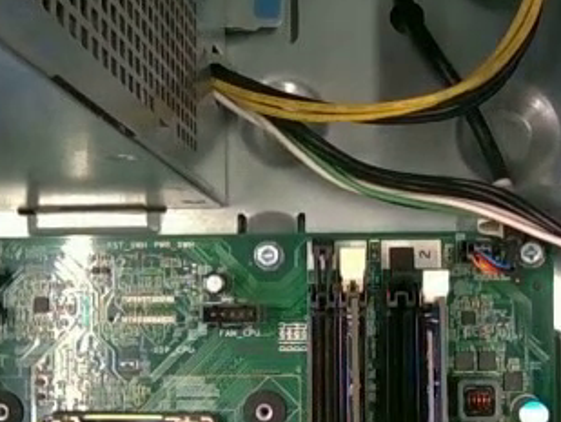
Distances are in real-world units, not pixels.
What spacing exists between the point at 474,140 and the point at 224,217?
0.075 metres

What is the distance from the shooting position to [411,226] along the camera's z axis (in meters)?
0.203

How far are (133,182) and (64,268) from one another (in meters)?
0.051

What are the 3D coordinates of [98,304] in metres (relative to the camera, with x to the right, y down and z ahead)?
(-0.051, 0.027, 0.204)

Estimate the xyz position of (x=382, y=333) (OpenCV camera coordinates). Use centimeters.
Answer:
(2.6, 3.2, 18.4)

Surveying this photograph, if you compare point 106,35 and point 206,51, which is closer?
point 106,35

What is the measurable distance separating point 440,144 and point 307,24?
53 millimetres

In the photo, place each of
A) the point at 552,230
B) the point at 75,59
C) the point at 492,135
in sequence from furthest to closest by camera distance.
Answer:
the point at 492,135, the point at 552,230, the point at 75,59

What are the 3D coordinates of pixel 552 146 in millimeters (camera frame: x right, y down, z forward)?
(79, -18, 206)

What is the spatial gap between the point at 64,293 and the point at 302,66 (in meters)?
0.095

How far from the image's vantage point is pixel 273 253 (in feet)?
0.661

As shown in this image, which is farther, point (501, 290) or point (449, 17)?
point (449, 17)

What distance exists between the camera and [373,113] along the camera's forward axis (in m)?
0.180

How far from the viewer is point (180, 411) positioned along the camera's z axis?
0.648ft

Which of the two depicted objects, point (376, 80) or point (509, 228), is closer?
point (509, 228)

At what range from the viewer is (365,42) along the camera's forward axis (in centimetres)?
21.6

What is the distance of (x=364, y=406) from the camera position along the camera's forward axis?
0.184 m

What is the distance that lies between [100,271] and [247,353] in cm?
4.8

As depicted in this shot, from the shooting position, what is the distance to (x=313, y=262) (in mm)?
197

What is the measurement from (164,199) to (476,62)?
3.86 inches

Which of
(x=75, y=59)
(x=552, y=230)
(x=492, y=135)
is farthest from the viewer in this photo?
(x=492, y=135)

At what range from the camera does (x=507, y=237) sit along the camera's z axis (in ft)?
0.634

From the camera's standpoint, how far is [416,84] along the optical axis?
0.697 ft
